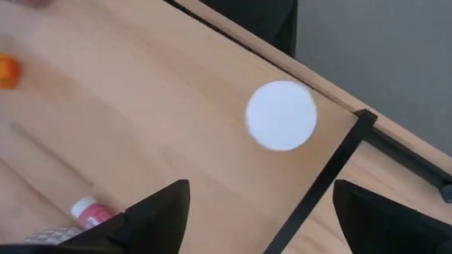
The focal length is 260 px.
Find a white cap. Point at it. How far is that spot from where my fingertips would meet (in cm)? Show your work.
Where the fingertips would meet: pixel (265, 189), depth ≈ 10.9 cm
White cap: pixel (87, 201), depth ≈ 42.1 cm
Forward = object depth - fingertip depth = 42.1 - 10.9 = 31.2 cm
Right of the fingertips ≈ -26.0 cm
Down from the fingertips ≈ 7.4 cm
Straight-line distance = √(forward² + right² + down²) = √(31.2² + (-26.0)² + 7.4²) = 41.3 cm
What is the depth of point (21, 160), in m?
0.479
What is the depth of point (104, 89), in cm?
26.8
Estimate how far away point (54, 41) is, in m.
0.278
